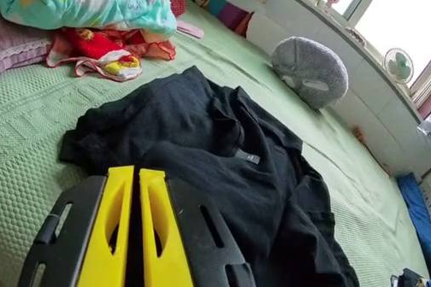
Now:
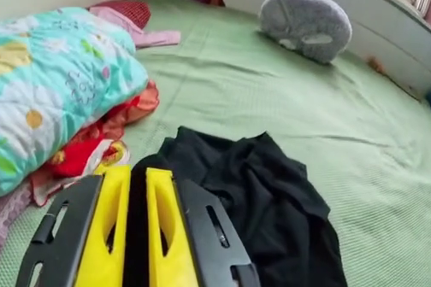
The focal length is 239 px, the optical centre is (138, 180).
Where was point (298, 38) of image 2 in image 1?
[300, 79]
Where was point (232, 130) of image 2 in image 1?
hidden
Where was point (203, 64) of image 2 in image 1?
[217, 57]
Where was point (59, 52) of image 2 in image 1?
out of view
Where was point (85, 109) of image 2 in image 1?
[127, 12]
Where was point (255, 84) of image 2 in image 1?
[254, 86]
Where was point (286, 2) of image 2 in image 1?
[300, 46]
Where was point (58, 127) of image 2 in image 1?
[105, 3]
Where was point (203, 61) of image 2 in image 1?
[218, 55]
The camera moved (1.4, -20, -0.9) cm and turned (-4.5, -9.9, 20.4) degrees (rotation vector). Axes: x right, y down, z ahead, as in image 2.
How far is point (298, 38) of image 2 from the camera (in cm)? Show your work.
Match in image 1: (300, 79)
Lens distortion: too large to triangulate
Estimated depth ≈ 69.7 cm
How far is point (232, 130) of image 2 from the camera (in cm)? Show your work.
Match in image 1: hidden, so can't triangulate
Estimated depth ≈ 46.8 cm
